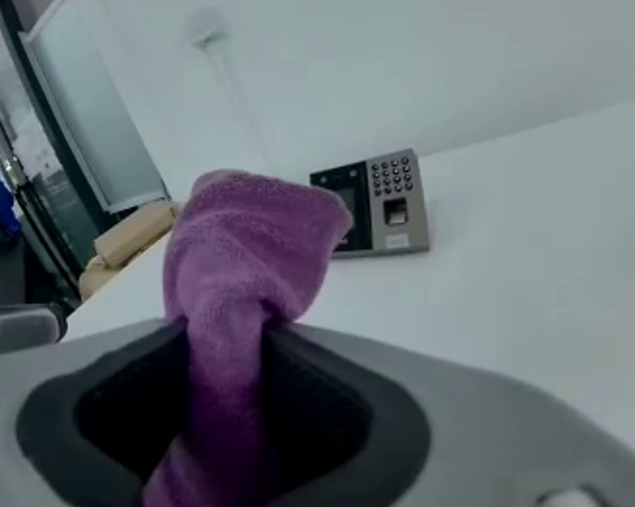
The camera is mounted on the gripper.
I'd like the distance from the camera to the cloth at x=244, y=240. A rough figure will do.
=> roughly 10 cm
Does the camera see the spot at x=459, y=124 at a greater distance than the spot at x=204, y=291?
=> yes
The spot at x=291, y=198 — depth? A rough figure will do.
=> roughly 11 cm
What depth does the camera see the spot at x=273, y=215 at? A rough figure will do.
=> roughly 11 cm
